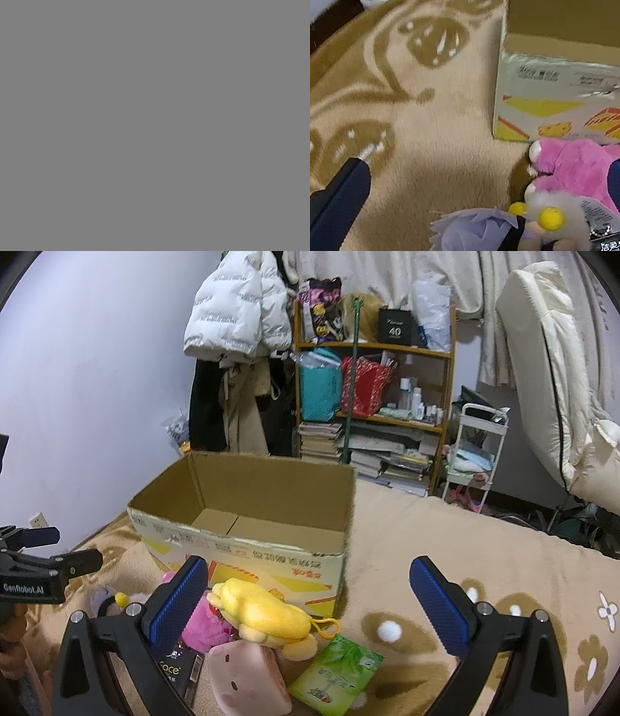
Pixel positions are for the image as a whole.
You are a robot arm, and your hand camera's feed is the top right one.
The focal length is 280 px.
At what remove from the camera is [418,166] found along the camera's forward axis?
0.253 m

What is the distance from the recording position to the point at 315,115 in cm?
29.4

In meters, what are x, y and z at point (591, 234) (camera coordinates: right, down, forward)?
(0.082, 0.077, 0.167)

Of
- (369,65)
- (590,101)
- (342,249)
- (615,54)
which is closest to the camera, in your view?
(590,101)

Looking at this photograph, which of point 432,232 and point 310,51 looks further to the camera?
point 310,51

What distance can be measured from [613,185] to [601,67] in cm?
8.5

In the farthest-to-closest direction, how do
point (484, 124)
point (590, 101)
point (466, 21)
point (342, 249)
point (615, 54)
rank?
point (466, 21)
point (615, 54)
point (484, 124)
point (342, 249)
point (590, 101)

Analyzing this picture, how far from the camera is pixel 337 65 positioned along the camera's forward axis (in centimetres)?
36.1

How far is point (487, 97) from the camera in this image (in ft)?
0.950

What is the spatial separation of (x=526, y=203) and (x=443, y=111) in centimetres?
13.0

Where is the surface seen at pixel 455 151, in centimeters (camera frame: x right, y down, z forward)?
(-0.9, 2.4, 25.9)

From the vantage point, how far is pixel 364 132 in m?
0.285

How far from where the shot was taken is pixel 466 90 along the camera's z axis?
299 mm

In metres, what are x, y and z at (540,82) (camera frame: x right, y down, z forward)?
(0.049, -0.028, 0.175)

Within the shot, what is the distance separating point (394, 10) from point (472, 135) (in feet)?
0.919

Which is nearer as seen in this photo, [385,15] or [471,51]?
[471,51]

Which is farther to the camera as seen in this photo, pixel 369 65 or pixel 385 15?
pixel 385 15

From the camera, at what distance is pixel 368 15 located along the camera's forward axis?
441 millimetres

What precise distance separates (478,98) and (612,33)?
0.181 metres

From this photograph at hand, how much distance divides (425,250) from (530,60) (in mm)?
166

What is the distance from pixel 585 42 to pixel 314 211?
332 millimetres

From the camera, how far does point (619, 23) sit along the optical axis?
276 millimetres

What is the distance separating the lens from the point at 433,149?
10.29 inches
